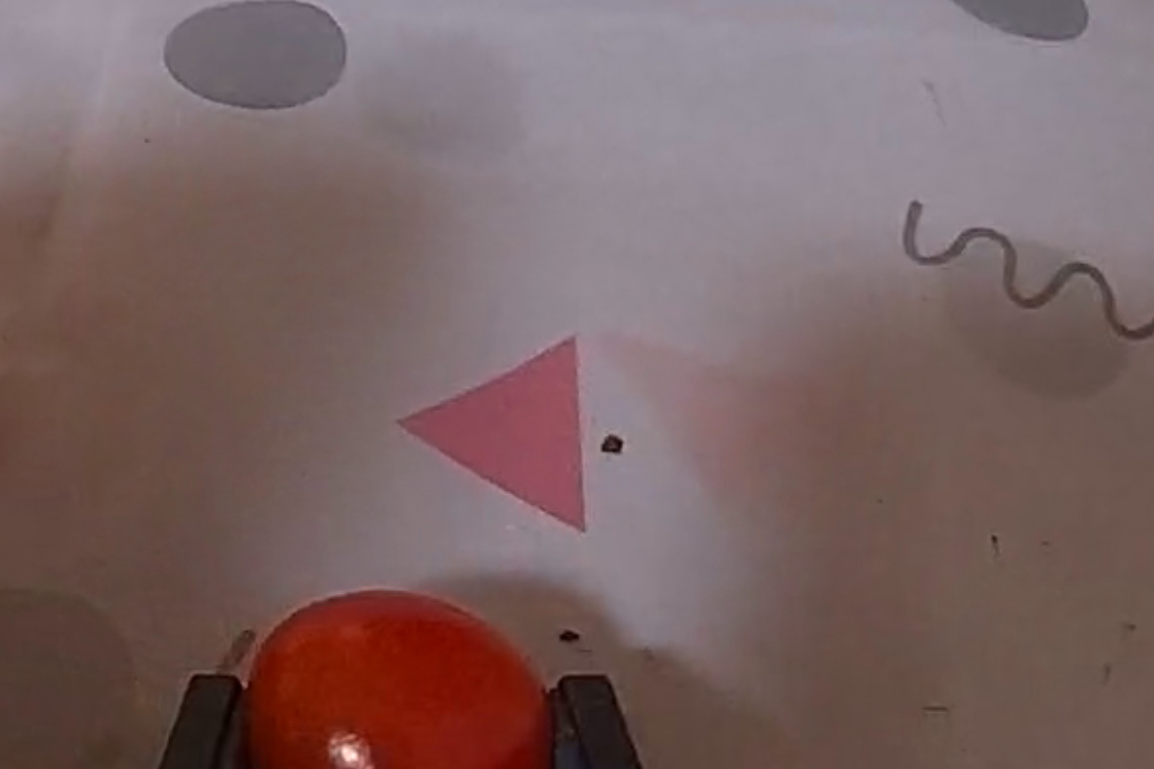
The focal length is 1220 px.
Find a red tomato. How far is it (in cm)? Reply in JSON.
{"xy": [401, 764], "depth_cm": 10.6}
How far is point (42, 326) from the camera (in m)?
0.17
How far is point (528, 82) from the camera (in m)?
0.20
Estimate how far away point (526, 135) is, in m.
0.19
